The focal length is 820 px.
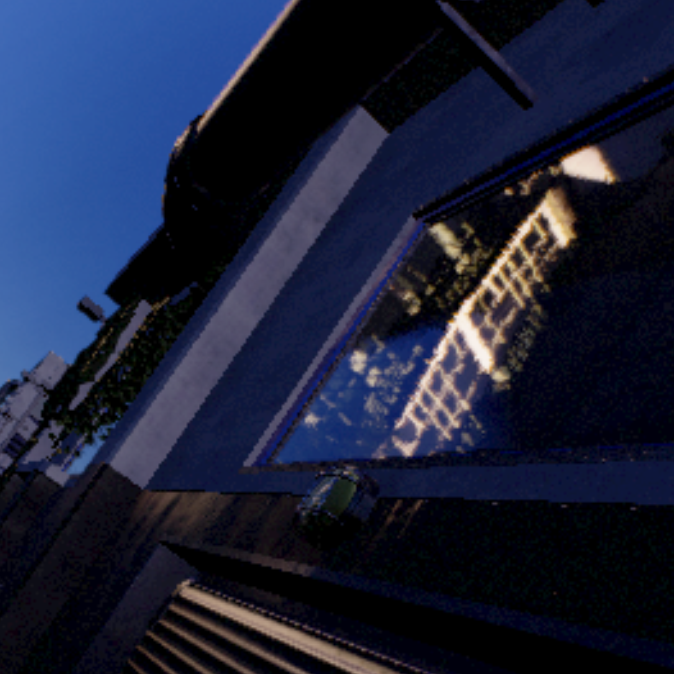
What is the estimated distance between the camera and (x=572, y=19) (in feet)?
24.4

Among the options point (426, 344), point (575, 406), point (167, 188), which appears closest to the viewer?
point (575, 406)

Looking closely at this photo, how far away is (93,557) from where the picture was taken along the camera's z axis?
7.94m

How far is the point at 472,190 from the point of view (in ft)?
21.8

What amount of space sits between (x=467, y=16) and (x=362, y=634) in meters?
6.31

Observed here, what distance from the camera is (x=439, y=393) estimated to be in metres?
4.83

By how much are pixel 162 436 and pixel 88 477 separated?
3.02 feet

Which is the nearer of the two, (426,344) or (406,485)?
(406,485)

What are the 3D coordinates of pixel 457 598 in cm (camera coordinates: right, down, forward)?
(43, 96, 300)

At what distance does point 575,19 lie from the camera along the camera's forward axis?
24.2 feet

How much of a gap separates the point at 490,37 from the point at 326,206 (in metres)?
2.25

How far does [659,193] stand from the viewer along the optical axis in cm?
456

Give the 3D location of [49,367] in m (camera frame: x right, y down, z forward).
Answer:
(-18.23, 1.87, 50.49)

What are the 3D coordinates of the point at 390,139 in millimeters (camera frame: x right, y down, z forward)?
(480, -2064, 10053)

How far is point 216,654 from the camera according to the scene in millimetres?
4911

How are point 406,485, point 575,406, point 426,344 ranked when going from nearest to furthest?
point 575,406 → point 406,485 → point 426,344

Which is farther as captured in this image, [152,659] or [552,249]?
[152,659]

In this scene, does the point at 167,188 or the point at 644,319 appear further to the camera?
the point at 167,188

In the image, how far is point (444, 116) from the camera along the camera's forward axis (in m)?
8.70

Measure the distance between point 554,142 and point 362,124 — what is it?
4579mm

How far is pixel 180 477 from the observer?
7434 mm

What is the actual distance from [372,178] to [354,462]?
5293mm

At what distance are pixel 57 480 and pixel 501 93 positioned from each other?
9082 millimetres
